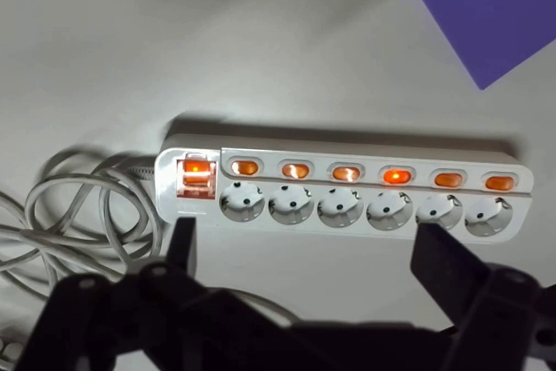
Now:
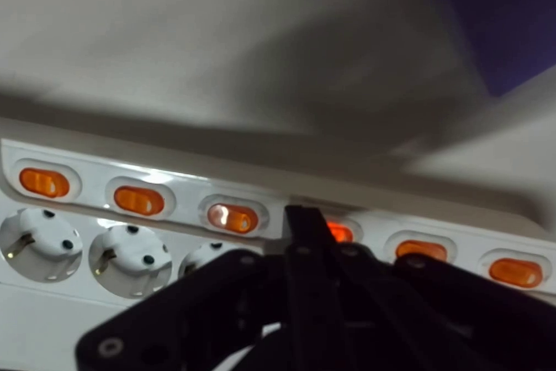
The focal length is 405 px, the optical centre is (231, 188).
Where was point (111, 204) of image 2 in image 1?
[280, 175]
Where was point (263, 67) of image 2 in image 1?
[351, 89]
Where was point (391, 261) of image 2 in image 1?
[432, 185]
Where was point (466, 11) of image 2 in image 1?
[462, 46]
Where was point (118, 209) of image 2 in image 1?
[284, 176]
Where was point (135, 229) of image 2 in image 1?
[286, 187]
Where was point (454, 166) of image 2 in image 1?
[462, 129]
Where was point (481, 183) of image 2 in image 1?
[478, 137]
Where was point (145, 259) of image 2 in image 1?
[291, 203]
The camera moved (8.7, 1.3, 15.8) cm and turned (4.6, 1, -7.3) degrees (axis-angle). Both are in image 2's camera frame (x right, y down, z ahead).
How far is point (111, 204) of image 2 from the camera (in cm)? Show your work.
Match in image 1: (280, 175)
Lens distortion: small
Without the rotation = (280, 175) rotated by (-4.6, -1, 7.3) degrees = (272, 213)
Shift in x = 272 − 111 = 161 px
Pixels from centre = 272 − 231 = 41 px
Depth = (focal length × move right − pixels from centre × move ahead) / shift = (405 × 8.7 − 41 × 15.8) / 161 = (3523.5 − 647.8) / 161 = 2875.7 / 161 = 17.9 cm
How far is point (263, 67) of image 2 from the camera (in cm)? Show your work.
Match in image 1: (351, 89)
Lens distortion: small
Without the rotation = (351, 89) rotated by (-4.6, -1, 7.3) degrees = (351, 138)
Shift in x = 351 − 263 = 88 px
Pixels from centre = 351 − 231 = 120 px
Depth = (focal length × move right − pixels from centre × move ahead) / shift = (405 × 8.7 − 120 × 15.8) / 88 = (3523.5 − 1896) / 88 = 1627.5 / 88 = 18.5 cm
